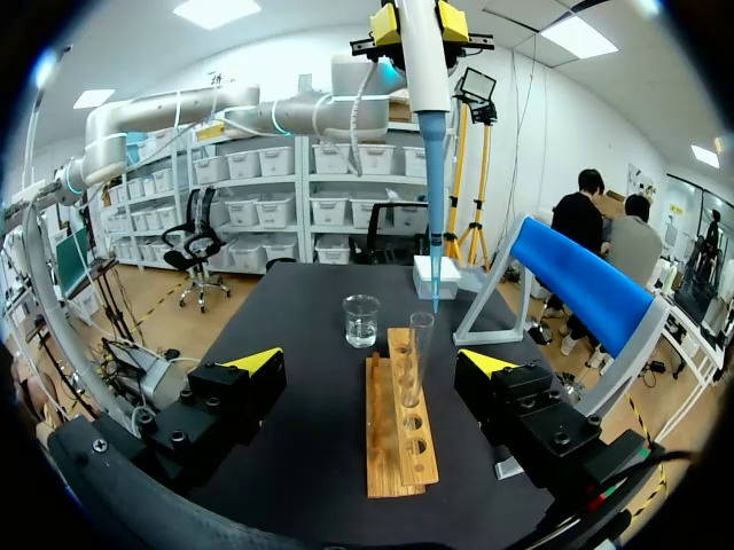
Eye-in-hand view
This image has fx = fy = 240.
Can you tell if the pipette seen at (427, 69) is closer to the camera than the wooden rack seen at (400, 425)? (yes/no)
yes
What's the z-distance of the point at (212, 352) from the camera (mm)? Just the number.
384
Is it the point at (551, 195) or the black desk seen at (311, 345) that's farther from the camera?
point at (551, 195)
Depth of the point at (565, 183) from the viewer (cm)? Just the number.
207.4
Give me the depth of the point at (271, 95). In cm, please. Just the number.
183.1
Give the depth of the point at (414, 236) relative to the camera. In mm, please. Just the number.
1783
